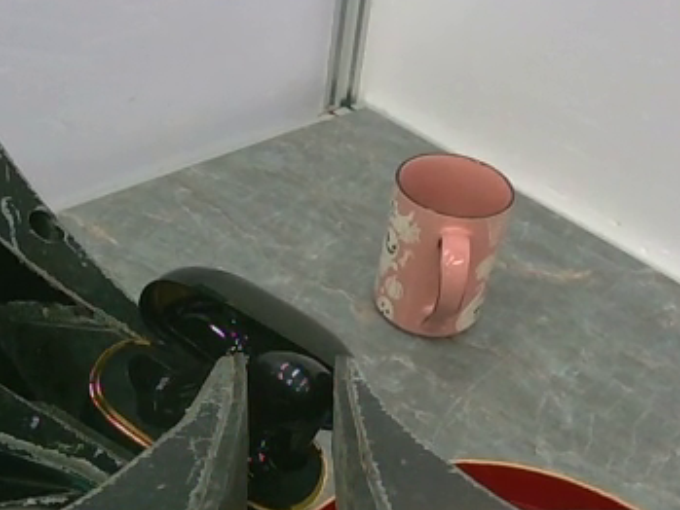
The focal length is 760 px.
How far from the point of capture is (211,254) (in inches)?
25.53

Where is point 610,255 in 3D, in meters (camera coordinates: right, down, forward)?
(0.250, 0.001, 0.718)

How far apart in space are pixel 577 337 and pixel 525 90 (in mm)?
289

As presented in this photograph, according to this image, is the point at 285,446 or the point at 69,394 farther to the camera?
the point at 69,394

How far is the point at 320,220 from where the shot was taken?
706 mm

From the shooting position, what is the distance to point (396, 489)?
84 millimetres

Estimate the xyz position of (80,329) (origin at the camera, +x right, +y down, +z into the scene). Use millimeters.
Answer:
(-60, 17, 173)

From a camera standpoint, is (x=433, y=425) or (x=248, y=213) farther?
(x=248, y=213)

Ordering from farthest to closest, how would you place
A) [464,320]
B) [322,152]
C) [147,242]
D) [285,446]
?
[322,152], [147,242], [464,320], [285,446]

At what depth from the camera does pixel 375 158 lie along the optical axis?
813mm

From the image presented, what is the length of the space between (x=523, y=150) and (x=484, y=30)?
131mm

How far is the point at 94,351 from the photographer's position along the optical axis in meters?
0.173

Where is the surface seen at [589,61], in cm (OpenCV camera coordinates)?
(23.2, -18.1, 72.6)

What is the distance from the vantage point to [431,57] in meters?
0.856

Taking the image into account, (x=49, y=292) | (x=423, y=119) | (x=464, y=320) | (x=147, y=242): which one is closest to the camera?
(x=49, y=292)

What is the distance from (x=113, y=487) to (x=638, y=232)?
2.390ft

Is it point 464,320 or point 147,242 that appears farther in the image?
point 147,242

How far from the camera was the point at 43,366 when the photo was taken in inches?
7.23

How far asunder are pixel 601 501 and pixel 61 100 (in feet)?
1.848

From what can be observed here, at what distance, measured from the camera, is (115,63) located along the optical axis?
723 millimetres

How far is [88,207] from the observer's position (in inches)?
26.75

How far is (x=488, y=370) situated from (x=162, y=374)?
445 millimetres

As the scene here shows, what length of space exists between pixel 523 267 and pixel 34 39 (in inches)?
18.66
